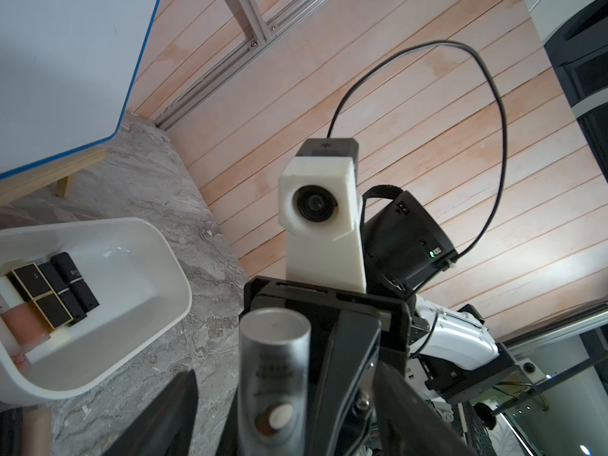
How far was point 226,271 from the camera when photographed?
0.661 metres

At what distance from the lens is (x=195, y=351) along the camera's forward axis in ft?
1.444

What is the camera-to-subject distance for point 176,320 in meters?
0.354

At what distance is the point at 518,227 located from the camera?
71.4cm

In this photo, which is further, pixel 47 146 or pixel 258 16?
pixel 258 16

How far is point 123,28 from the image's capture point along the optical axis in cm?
28.0

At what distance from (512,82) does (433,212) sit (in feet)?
1.094

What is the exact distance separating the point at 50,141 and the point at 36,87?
2.60 inches

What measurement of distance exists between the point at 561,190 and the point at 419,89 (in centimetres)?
42.5

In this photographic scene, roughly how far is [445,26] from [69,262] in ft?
2.918

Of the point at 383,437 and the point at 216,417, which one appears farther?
the point at 216,417

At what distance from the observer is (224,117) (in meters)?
0.727

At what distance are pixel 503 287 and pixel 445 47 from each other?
0.608 meters

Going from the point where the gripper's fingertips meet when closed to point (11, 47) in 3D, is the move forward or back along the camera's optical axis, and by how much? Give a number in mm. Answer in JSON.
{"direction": "forward", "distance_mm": 79}

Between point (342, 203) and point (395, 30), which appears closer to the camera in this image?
point (342, 203)

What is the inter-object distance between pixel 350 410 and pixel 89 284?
37.5 cm

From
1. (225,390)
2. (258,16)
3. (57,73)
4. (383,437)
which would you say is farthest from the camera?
(258,16)

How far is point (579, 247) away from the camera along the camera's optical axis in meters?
0.710

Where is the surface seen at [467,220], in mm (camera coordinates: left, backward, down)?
(-441, -730, -17)

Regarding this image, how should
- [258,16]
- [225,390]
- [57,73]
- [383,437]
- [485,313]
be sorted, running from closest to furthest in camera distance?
[383,437], [57,73], [225,390], [258,16], [485,313]

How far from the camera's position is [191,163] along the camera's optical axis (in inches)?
29.62

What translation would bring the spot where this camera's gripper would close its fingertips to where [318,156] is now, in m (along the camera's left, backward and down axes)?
(-0.013, -0.025, -0.083)

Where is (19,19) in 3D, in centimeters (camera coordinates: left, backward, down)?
(20.4, -17.0, -14.0)

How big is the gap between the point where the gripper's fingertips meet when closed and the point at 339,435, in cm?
3.3

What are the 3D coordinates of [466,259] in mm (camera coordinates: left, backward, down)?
(-444, -737, 82)

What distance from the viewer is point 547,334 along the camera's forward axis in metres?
0.718

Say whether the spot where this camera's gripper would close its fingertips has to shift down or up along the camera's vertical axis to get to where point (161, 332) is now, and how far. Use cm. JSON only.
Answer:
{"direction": "down", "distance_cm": 7.7}
